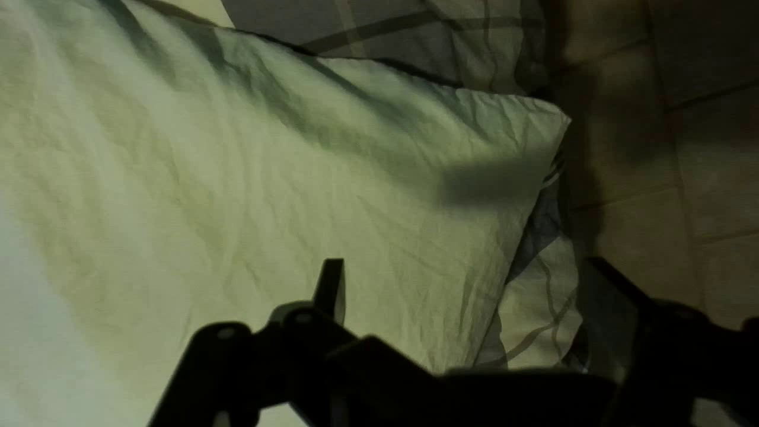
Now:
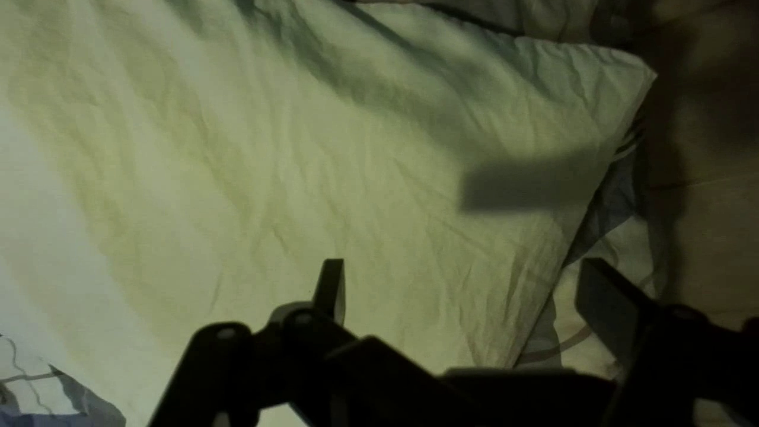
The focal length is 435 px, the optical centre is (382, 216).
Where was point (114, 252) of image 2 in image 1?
[76, 294]
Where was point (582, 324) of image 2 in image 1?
[525, 333]
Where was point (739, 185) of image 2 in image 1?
[645, 203]
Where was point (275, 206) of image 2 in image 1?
[246, 242]
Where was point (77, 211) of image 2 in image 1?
[37, 255]
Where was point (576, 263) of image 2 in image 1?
[516, 279]
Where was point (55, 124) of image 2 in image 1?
[16, 170]
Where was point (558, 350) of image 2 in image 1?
[505, 360]
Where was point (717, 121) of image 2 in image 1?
[624, 148]
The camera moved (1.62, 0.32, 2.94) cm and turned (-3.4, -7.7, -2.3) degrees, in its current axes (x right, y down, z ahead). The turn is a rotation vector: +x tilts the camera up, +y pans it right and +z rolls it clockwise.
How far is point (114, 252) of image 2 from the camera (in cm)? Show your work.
Same point in image 1: (76, 294)
Lens distortion: small
With the camera's turn undone = (76, 294) rotated by (3.4, 7.7, 2.3) degrees = (156, 252)
Shift in x = 156 − 114 = 42 px
Pixels from centre = 156 − 382 = -226 px
Depth = (focal length × move right − pixels from centre × move ahead) ÷ shift = (435 × 1.62 − (-226) × 2.94) ÷ 42 = (704.7 − (-664.44)) ÷ 42 = 1369.14 ÷ 42 = 32.6 cm
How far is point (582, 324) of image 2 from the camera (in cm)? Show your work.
Same point in image 1: (525, 333)
Lens distortion: small
With the camera's turn undone = (525, 333) rotated by (3.4, 7.7, 2.3) degrees = (586, 318)
Shift in y = 318 − 324 = -6 px, too small to triangulate
Depth by eye ≈ 36.6 cm
